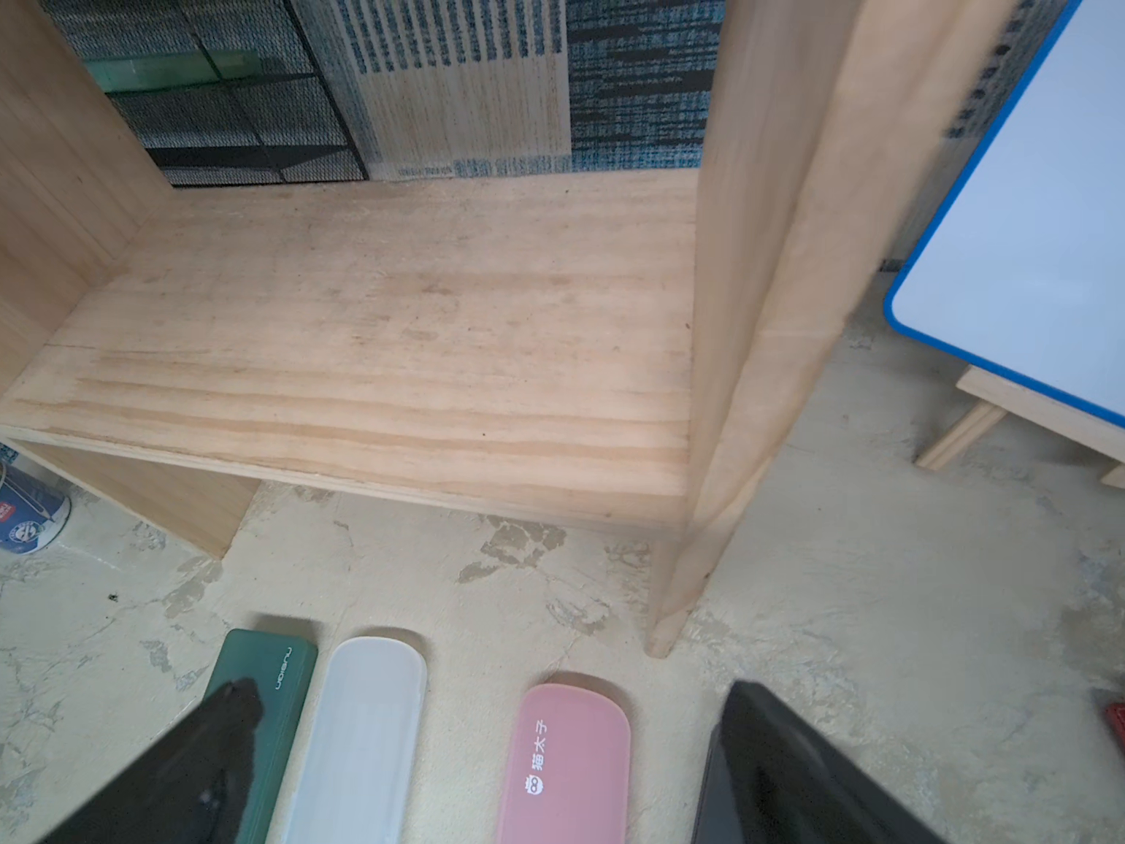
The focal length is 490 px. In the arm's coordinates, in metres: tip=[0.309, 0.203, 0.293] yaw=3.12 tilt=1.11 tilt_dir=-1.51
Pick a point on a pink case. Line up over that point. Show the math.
Pink case: at (568, 756)
Spot straight below the gripper: (569, 795)
Gap right in the image ≈ 0.002 m
Gap up in the image ≈ 0.020 m
Image right, in the arm's axes = (cos(yaw), sin(yaw)) = (cos(3.12), sin(3.12)) = (-1.000, 0.022)
Image up, in the arm's axes = (-sin(yaw), cos(yaw)) = (-0.022, -1.000)
Move = gap right * image right + gap up * image up = 0.002 * (-1.000, 0.022) + 0.020 * (-0.022, -1.000) = (-0.002, -0.020) m
Goal = tip + move = (0.309, 0.203) + (-0.002, -0.020) = (0.307, 0.183) m
Length of the move = sqrt((-0.002)^2 + (-0.020)^2) = 0.02010 m
Already lined up (within 0.02 m)? 0.02010 >= 0.02, so no
